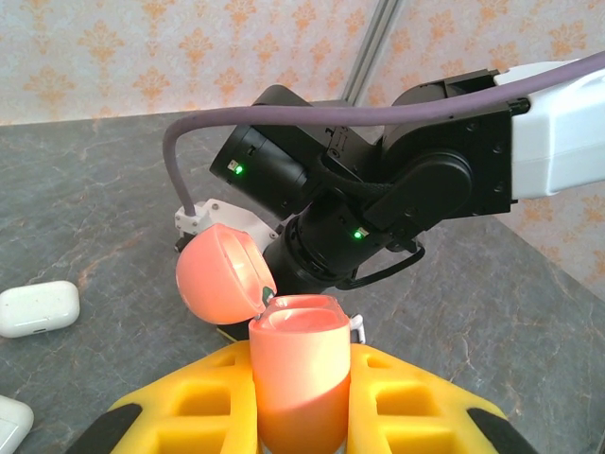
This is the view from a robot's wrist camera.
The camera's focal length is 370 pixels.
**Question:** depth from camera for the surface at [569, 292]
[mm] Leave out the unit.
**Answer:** 582

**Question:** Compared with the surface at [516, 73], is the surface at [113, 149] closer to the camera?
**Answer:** Nope.

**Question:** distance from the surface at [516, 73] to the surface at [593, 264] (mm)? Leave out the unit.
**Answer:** 610

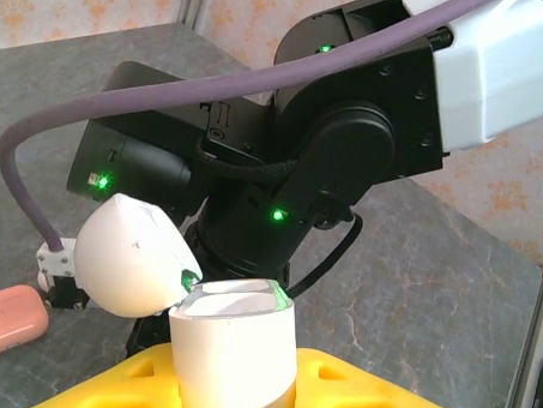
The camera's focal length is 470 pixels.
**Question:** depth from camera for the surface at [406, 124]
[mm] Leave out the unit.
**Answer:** 190

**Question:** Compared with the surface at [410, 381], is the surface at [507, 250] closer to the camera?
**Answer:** Nope.

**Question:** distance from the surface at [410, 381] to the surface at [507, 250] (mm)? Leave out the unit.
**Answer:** 318

